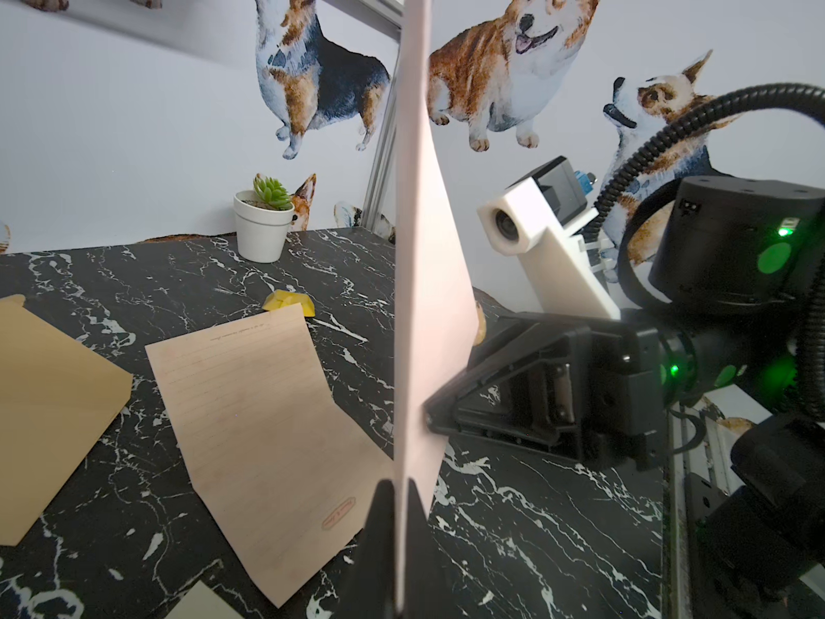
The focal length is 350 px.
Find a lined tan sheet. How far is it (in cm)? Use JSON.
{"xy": [258, 429], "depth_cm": 29.3}
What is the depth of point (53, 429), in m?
0.26
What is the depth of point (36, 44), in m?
0.37
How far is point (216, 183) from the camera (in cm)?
58.0
